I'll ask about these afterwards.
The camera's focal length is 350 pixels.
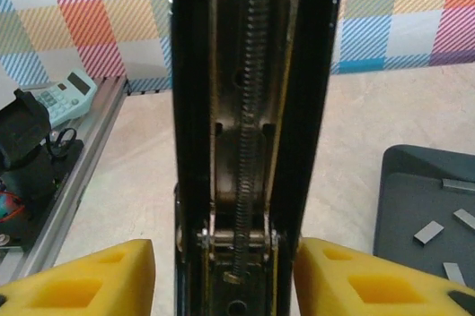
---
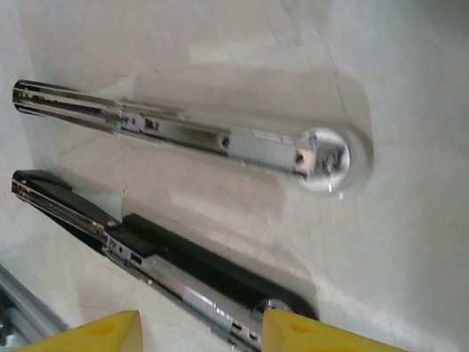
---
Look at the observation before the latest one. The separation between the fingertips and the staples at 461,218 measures 38 cm.
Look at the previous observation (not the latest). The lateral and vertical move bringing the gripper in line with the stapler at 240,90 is 0 cm to the right and 5 cm up.
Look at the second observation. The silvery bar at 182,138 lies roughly 12 cm from the fingertips.
